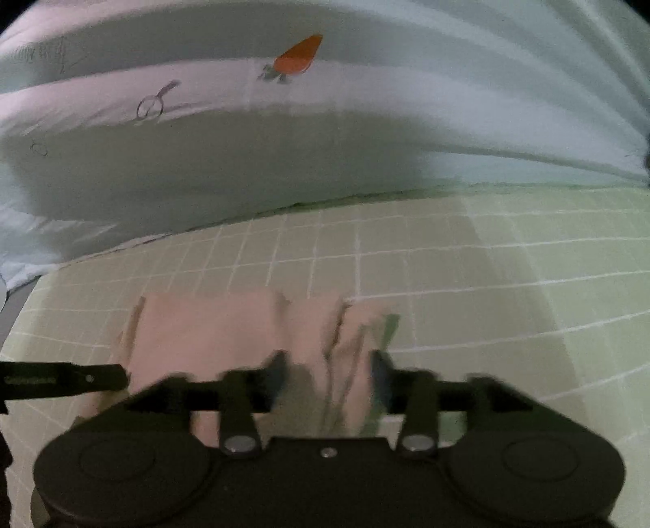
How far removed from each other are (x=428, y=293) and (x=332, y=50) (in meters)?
0.22

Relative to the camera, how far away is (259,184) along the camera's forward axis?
300 mm

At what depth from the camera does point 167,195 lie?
30.2 cm

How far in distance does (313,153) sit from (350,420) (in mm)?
238

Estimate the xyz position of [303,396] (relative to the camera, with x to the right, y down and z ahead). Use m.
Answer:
(-0.013, 0.056, 0.141)

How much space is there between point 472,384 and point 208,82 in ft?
0.96

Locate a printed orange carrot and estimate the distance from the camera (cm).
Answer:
[299,55], 21.2 cm

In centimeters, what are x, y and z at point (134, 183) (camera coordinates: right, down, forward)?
(-22.6, -11.4, 28.5)

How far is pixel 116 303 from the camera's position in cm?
24.4

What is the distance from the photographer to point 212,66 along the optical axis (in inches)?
8.18

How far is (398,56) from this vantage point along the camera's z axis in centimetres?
21.4

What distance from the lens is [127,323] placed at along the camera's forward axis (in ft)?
0.69

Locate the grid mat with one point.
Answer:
(508, 264)

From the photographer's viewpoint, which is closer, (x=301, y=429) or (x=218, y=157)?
(x=301, y=429)

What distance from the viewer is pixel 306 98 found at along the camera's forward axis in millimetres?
234

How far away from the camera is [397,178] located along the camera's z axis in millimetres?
292

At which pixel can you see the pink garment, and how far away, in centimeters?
[211, 337], 17.9 centimeters

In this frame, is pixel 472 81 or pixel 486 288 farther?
pixel 472 81

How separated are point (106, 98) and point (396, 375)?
34.7cm
